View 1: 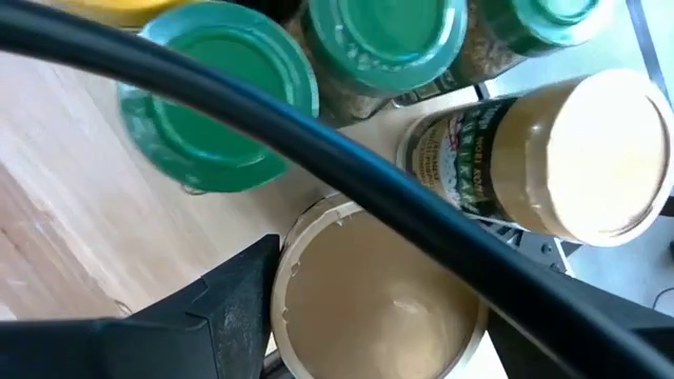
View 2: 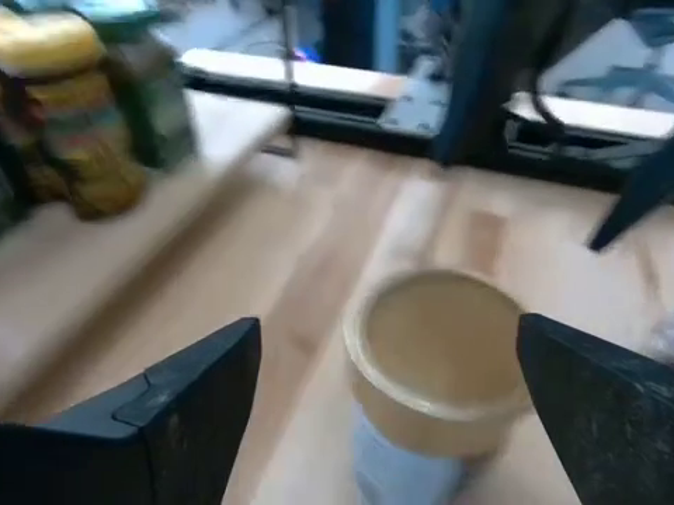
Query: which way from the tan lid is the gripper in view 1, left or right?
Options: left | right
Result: left
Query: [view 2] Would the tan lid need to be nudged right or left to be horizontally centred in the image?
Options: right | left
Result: right
